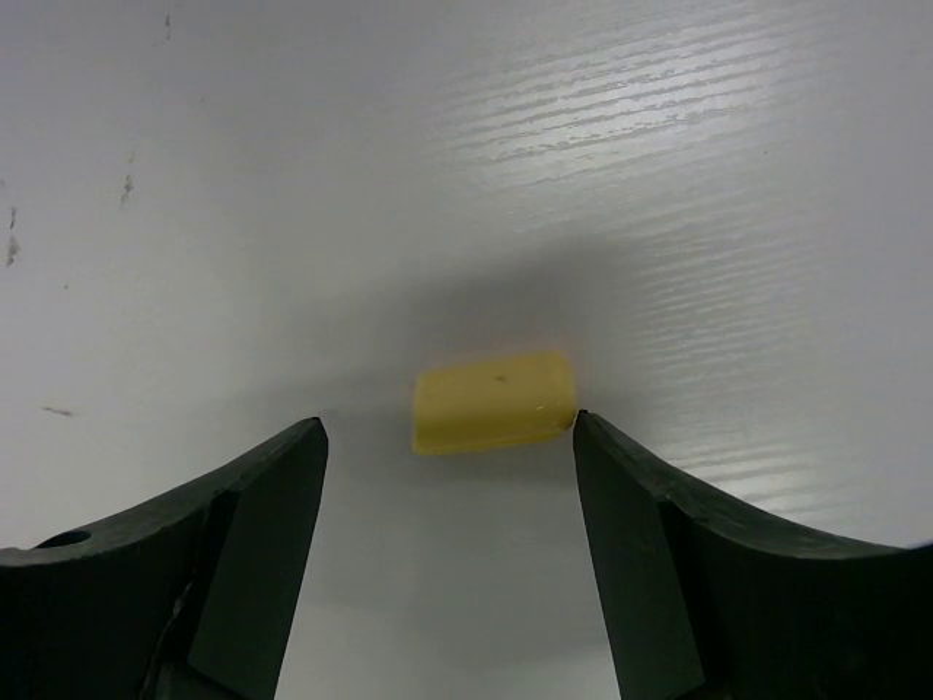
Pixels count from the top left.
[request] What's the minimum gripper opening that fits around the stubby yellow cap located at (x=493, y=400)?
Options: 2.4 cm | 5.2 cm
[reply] 2.4 cm
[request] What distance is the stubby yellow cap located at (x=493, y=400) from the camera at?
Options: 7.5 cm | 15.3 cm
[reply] 15.3 cm
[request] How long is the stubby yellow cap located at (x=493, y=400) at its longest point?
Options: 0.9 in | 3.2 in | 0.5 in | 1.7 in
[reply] 1.7 in
